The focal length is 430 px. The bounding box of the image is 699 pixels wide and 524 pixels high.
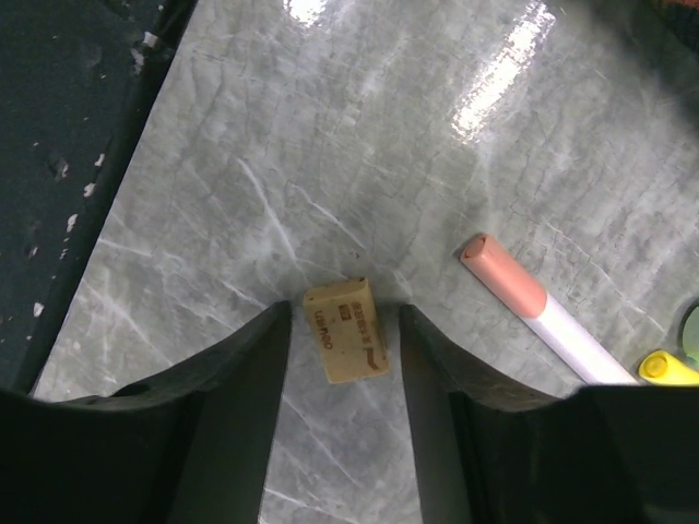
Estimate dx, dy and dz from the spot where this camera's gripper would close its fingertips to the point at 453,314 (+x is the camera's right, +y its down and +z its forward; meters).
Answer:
(0.039, 0.001, 0.004)

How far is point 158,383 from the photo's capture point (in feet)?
0.260

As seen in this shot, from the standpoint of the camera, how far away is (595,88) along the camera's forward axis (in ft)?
0.413

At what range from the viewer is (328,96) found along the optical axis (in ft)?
0.420

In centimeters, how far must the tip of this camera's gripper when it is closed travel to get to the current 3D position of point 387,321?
1.7

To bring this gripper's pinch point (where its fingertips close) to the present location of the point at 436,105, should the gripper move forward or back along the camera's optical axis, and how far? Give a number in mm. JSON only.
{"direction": "back", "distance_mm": 21}

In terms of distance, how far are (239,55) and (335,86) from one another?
29 millimetres

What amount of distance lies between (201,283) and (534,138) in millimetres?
119

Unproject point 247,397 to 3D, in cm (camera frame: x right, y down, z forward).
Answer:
(-2.4, 3.0, 9.4)

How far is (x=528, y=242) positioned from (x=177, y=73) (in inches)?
4.80

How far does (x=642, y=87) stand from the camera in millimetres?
125

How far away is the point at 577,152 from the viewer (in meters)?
0.133

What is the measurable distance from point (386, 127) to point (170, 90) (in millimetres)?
65

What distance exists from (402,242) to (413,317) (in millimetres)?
29

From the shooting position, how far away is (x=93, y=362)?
161 mm

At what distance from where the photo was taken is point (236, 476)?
0.086m

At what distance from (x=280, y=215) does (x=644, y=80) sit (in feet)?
0.385

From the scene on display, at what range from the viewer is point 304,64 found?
0.125 meters

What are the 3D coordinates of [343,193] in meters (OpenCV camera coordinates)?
(-0.005, -0.021, 0.138)

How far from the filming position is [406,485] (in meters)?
0.182

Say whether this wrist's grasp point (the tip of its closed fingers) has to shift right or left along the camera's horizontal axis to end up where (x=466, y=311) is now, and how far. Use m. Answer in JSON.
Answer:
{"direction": "right", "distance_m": 0.044}

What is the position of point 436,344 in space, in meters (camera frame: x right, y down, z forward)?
(0.019, 0.020, 0.102)

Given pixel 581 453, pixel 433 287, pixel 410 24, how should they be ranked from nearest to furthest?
1. pixel 581 453
2. pixel 410 24
3. pixel 433 287

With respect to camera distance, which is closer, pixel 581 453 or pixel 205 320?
pixel 581 453

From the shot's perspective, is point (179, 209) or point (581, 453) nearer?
point (581, 453)

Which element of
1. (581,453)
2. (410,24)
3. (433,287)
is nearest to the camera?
(581,453)

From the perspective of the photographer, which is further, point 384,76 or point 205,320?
point 205,320
